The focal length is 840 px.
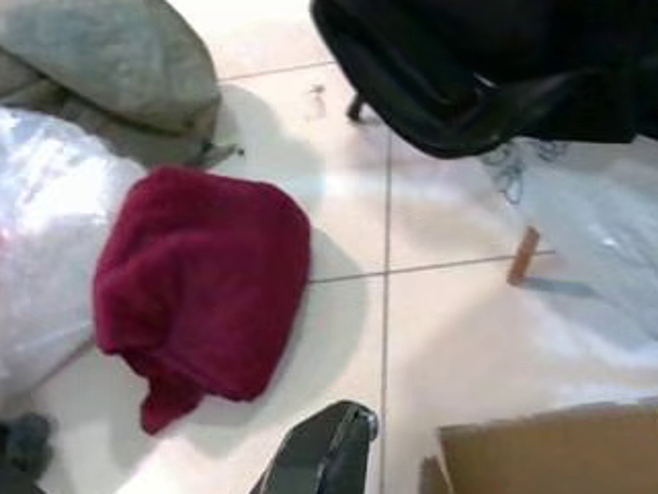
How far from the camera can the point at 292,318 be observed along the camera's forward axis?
1.12 metres

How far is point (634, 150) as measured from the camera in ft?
2.31

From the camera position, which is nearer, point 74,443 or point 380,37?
point 380,37

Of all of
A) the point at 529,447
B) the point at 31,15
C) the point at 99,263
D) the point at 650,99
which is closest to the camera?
the point at 529,447

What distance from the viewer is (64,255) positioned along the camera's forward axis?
1.07m

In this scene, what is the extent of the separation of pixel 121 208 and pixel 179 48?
38.1 cm

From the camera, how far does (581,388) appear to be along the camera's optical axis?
96.0cm

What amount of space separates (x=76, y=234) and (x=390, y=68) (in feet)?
1.64

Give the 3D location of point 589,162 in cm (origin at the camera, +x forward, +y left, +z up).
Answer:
(73.8, -23.4, 7.7)

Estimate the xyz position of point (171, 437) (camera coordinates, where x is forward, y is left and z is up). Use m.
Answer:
(1.057, 0.194, -0.237)

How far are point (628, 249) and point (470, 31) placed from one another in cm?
25.1

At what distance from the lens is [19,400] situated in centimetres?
112.9

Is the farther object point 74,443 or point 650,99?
point 74,443

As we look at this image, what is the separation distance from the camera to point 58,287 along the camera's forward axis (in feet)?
3.56

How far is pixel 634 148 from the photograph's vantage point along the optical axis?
702 millimetres

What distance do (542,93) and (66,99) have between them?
789 mm

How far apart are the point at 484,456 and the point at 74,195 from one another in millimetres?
727

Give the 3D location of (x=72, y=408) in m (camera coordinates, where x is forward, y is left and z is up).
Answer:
(1.127, 0.328, -0.212)

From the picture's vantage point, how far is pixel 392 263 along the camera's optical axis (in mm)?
1183

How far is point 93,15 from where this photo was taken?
1.23 m

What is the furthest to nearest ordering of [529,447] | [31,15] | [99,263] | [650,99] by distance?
[31,15] > [99,263] > [650,99] > [529,447]

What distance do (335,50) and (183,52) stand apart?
0.62 metres
